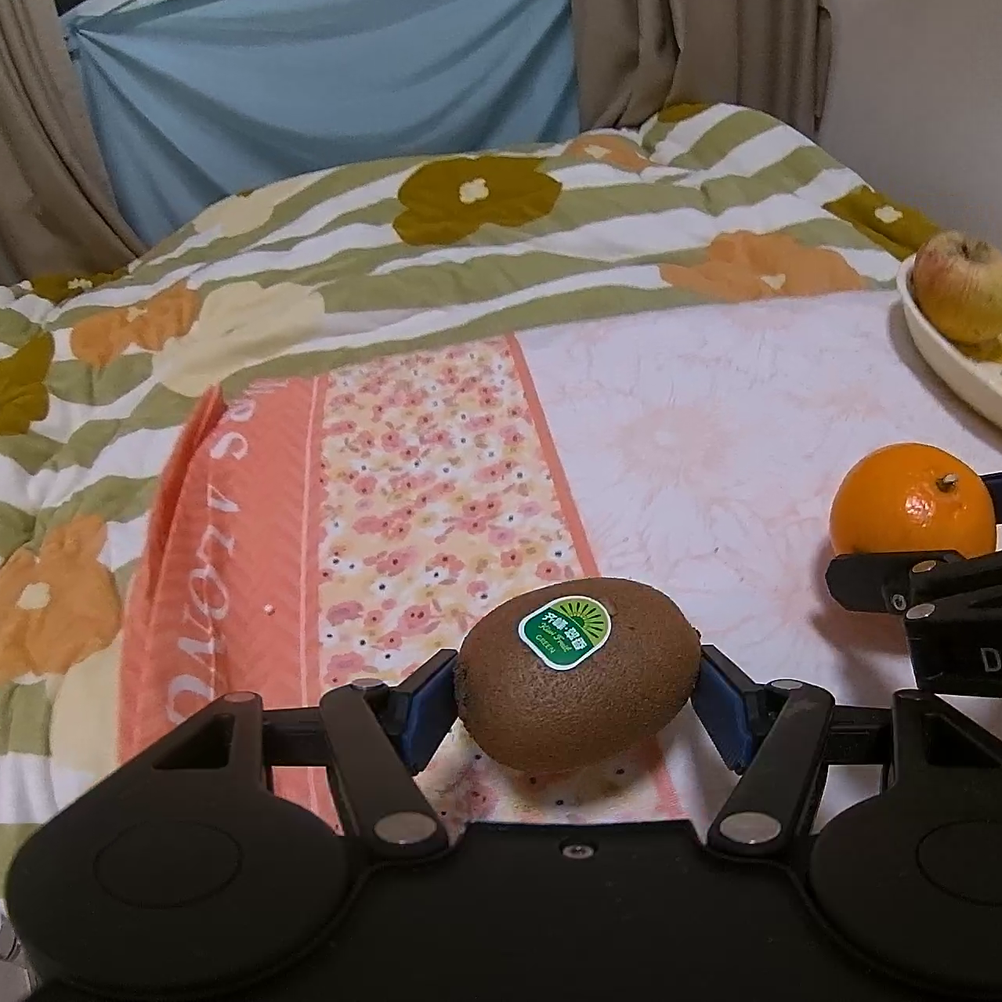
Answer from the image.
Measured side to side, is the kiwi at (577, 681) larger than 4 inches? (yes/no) No.
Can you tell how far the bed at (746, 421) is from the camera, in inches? I'd say 10.4 inches.
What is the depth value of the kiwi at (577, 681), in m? I'd estimate 0.123 metres.
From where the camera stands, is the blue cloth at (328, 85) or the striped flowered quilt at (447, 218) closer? The striped flowered quilt is nearer the lens.
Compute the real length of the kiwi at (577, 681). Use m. 0.061 metres, roughly.
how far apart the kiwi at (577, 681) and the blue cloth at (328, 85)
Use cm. My estimate is 144.1 centimetres.
